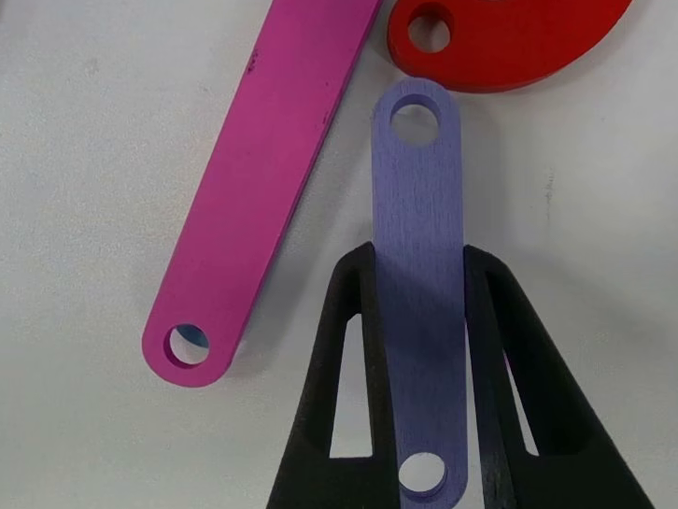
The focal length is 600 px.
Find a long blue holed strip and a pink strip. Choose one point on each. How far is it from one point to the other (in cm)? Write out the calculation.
Long blue holed strip: pixel (415, 170), depth ~ 11.6 cm
Pink strip: pixel (323, 8), depth ~ 12.3 cm
Gap across the image ~ 3.9 cm
Depth gap = 12.3 - 11.6 = 0.7 cm
Distance = sqrt(gap across the image**2 + depth gap**2) = sqrt(3.9**2 + 0.7**2) = 4.0 cm
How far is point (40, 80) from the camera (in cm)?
13.2
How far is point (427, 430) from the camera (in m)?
0.120
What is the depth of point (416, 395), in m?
0.120
